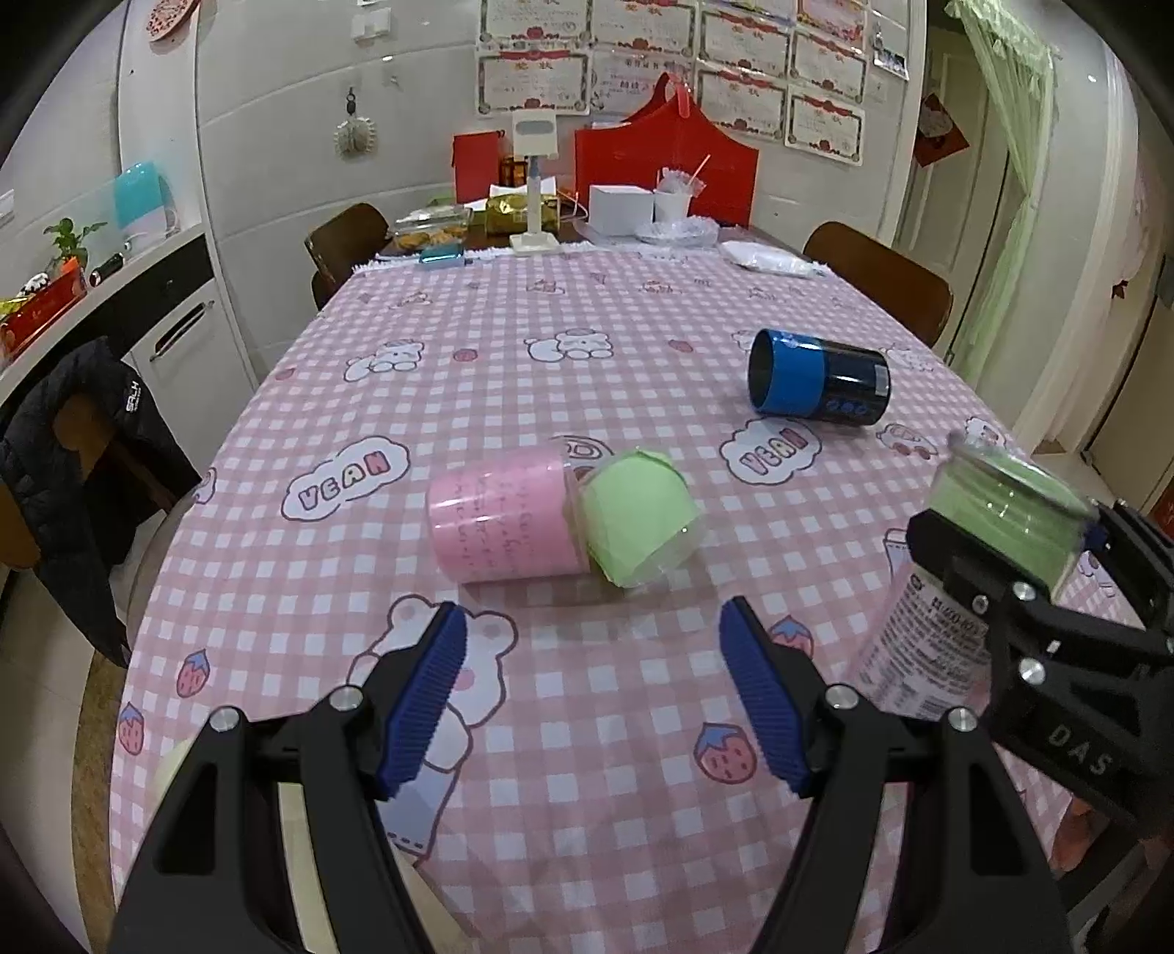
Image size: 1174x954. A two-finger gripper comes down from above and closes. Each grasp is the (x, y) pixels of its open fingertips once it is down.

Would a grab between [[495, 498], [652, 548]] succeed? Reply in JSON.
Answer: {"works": false, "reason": "too_narrow"}

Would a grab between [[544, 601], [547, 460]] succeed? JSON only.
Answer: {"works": true}

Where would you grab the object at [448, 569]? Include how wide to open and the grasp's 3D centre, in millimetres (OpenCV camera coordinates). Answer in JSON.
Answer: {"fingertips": [[560, 600], [583, 468]], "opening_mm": 82, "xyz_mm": [-8, 17, 216]}

